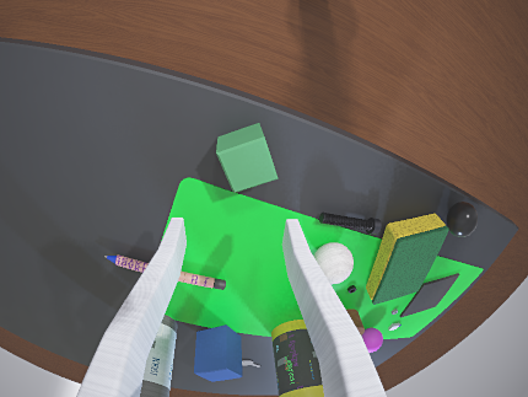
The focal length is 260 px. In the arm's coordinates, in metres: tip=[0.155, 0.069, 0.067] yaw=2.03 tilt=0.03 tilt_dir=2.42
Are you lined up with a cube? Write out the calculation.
Cube: at (246, 157)
Where the gripper would land: (232, 176)
Gap right in the image ≈ 0.007 m
Gap up in the image ≈ 0.031 m
Image right, in the arm's axes = (cos(yaw), sin(yaw)) = (cos(2.03), sin(2.03)) = (-0.443, 0.896)
Image up, in the arm's axes = (-sin(yaw), cos(yaw)) = (-0.896, -0.443)
Move = gap right × image right + gap up × image up = 0.007 × (-0.443, 0.896) + 0.031 × (-0.896, -0.443) = (-0.031, -0.007) m
Goal = tip + move = (0.155, 0.069) + (-0.031, -0.007) = (0.124, 0.062) m
Length of the move = √((-0.031)² + (-0.007)²) = 0.032 m
Lined up (within 0.02 m)? 0.032 ≥ 0.02, so no
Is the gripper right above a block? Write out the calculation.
Block: at (217, 354)
Where the gripper would land: (232, 176)
Gap right in the image ≈ -0.018 m
Gap up in the image ≈ -0.225 m
Image right, in the arm's axes = (cos(yaw), sin(yaw)) = (cos(2.03), sin(2.03)) = (-0.443, 0.896)
Image up, in the arm's axes = (-sin(yaw), cos(yaw)) = (-0.896, -0.443)
Move = gap right × image right + gap up × image up = -0.018 × (-0.443, 0.896) + (-0.225) × (-0.896, -0.443) = (0.210, 0.084) m
Goal = tip + move = (0.155, 0.069) + (0.210, 0.084) = (0.365, 0.153) m
Length of the move = √(0.210² + 0.084²) = 0.226 m
Lined up (within 0.02 m)? 0.226 ≥ 0.02, so no
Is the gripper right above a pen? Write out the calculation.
Pen: at (183, 277)
Where the gripper would land: (232, 176)
Gap right in the image ≈ -0.048 m
Gap up in the image ≈ -0.108 m
Image right, in the arm's axes = (cos(yaw), sin(yaw)) = (cos(2.03), sin(2.03)) = (-0.443, 0.896)
Image up, in the arm's axes = (-sin(yaw), cos(yaw)) = (-0.896, -0.443)
Move = gap right × image right + gap up × image up = -0.048 × (-0.443, 0.896) + (-0.108) × (-0.896, -0.443) = (0.118, 0.005) m
Goal = tip + move = (0.155, 0.069) + (0.118, 0.005) = (0.273, 0.074) m
Length of the move = √(0.118² + 0.005²) = 0.118 m
Lined up (within 0.02 m)? 0.118 ≥ 0.02, so no
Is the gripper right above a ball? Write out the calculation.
Ball: at (334, 262)
Where the gripper would land: (232, 176)
Gap right in the image ≈ 0.088 m
Gap up in the image ≈ -0.066 m
Image right, in the arm's axes = (cos(yaw), sin(yaw)) = (cos(2.03), sin(2.03)) = (-0.443, 0.896)
Image up, in the arm's axes = (-sin(yaw), cos(yaw)) = (-0.896, -0.443)
Move = gap right × image right + gap up × image up = 0.088 × (-0.443, 0.896) + (-0.066) × (-0.896, -0.443) = (0.020, 0.108) m
Goal = tip + move = (0.155, 0.069) + (0.020, 0.108) = (0.175, 0.177) m
Length of the move = √(0.020² + 0.108²) = 0.110 m
Lined up (within 0.02 m)? 0.110 ≥ 0.02, so no
